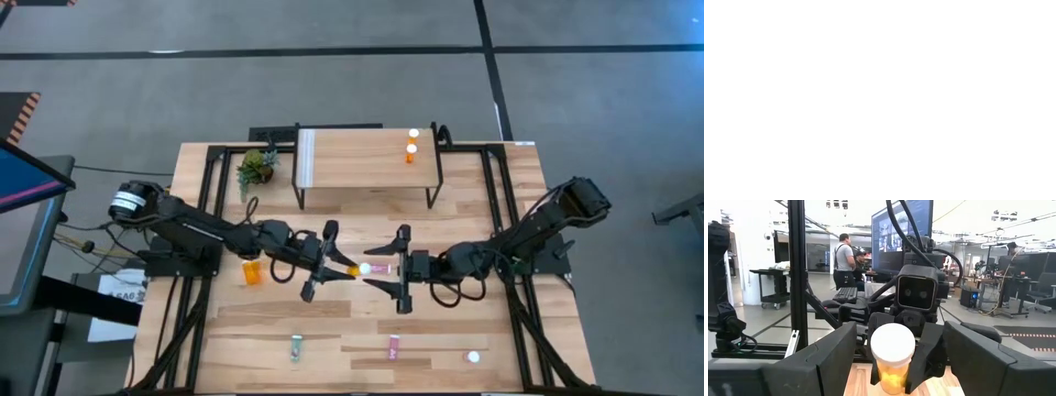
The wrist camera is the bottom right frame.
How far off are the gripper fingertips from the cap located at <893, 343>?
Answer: 10 millimeters
